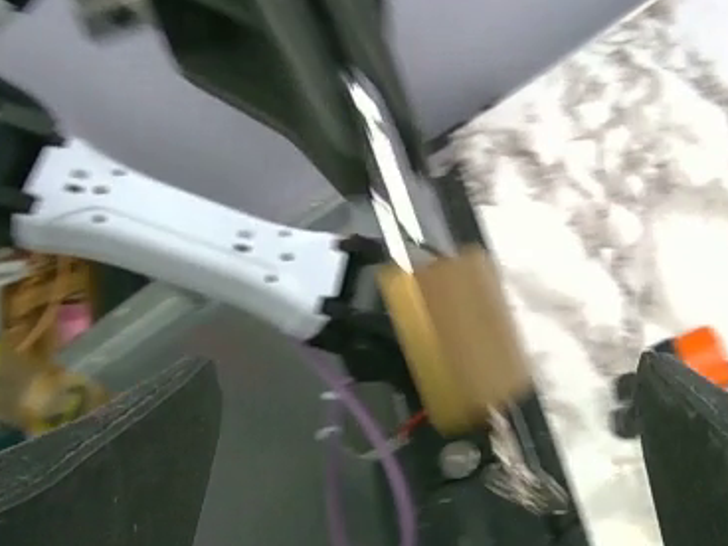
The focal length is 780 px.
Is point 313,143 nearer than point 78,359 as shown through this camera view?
Yes

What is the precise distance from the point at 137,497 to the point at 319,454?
569 mm

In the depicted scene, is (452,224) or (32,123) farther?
(452,224)

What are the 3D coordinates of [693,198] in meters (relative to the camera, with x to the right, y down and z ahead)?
(0.247, -0.056, 0.558)

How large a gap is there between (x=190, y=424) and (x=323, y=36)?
71 millimetres

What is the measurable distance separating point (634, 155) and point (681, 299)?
0.476 ft

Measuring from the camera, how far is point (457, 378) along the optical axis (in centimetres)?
14.0

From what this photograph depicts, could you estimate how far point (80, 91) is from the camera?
735 millimetres

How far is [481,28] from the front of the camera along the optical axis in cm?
74.0

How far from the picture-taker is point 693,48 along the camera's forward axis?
0.628 m

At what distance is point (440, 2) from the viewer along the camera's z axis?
0.716m

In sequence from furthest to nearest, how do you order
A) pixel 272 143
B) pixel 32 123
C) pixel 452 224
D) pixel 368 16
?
1. pixel 272 143
2. pixel 452 224
3. pixel 32 123
4. pixel 368 16

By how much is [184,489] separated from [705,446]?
8.3 centimetres

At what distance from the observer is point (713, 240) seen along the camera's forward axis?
0.532 meters

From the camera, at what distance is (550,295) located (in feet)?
1.967

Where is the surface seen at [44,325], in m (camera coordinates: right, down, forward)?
(-0.828, 0.137, 2.140)

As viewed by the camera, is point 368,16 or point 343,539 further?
point 343,539

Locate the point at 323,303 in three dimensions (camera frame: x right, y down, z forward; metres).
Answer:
(-0.025, 0.020, 0.516)

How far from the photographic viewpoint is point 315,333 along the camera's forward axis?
1.755 ft

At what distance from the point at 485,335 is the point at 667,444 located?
0.130ft

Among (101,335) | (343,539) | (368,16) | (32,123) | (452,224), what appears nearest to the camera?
(368,16)

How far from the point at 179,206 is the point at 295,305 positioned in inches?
3.82

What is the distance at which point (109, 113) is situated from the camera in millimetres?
757
